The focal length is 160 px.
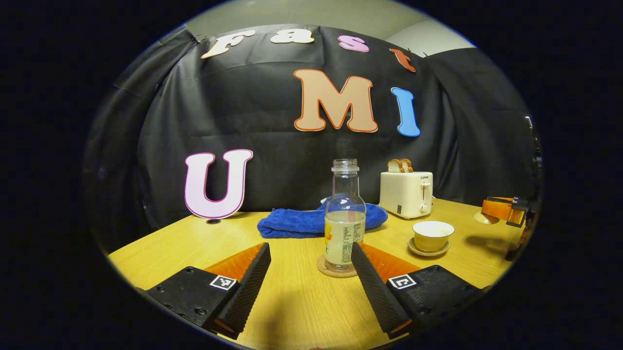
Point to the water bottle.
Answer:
[345, 217]

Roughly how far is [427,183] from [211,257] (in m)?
0.627

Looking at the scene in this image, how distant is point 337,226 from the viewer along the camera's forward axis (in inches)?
8.07

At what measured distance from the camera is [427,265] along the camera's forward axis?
0.172 m

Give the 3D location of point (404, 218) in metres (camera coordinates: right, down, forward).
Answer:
(0.316, 0.160, 0.451)

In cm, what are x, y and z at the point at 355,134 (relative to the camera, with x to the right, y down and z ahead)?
(17.9, -20.6, 60.9)

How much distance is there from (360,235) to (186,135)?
76.3 cm

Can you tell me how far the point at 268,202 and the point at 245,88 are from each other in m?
0.566

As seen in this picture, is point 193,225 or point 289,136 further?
point 289,136

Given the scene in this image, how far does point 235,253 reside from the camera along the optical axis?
0.267 meters

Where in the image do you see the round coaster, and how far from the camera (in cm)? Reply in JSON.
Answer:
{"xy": [332, 273], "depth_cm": 20.7}

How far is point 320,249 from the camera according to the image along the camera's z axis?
0.304m

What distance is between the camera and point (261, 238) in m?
0.359

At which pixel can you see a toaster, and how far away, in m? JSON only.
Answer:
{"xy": [406, 194], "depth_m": 0.442}

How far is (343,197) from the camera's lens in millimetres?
211

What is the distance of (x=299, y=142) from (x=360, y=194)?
14.51 inches

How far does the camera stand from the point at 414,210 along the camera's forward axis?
0.425 metres

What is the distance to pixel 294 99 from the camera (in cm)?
54.5

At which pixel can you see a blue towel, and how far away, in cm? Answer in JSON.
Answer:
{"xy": [311, 221], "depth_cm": 40.3}

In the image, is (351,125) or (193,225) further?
(351,125)

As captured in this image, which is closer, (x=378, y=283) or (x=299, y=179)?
(x=378, y=283)
